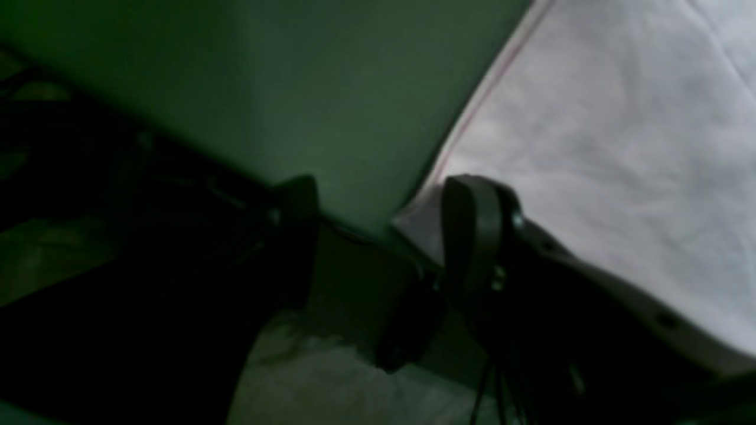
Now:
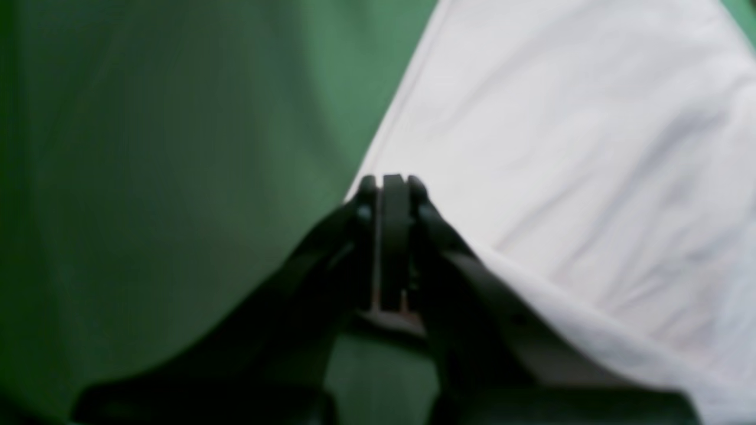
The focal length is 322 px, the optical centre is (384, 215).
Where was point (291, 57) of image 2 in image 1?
out of view
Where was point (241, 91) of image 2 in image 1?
out of view
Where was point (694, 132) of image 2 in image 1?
out of view
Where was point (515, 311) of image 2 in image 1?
on the gripper
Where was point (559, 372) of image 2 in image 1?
on the gripper
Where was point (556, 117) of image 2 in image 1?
out of view
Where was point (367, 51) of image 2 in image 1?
out of view
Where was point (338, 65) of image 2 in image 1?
out of view
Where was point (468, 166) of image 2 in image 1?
out of view
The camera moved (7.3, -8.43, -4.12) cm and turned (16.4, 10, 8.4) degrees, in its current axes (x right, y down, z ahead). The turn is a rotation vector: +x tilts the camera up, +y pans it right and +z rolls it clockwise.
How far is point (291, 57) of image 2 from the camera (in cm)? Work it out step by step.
Same point in image 1: out of view, so can't triangulate
Depth by eye ≈ 19.5 cm
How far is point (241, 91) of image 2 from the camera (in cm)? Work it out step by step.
Same point in image 1: out of view, so can't triangulate
Depth by eye ≈ 18.5 cm
